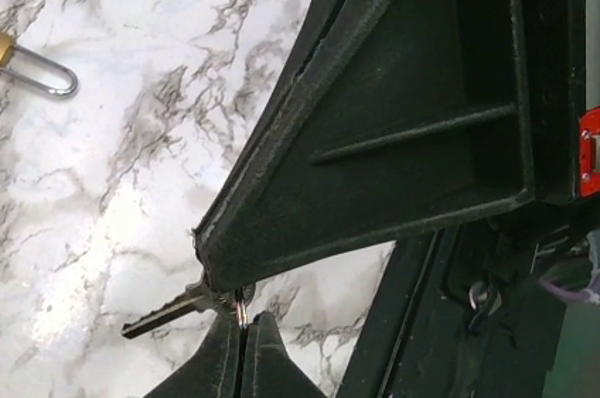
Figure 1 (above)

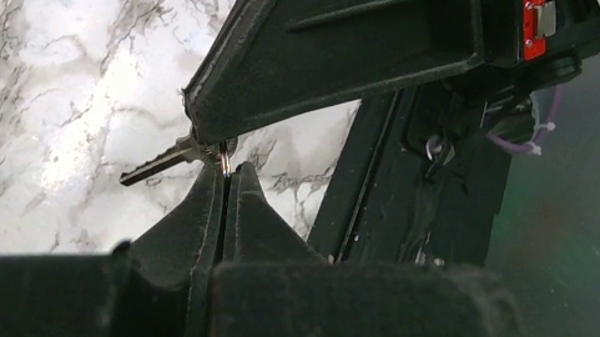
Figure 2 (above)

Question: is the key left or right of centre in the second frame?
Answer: left

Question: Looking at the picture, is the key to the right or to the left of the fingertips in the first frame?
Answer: left

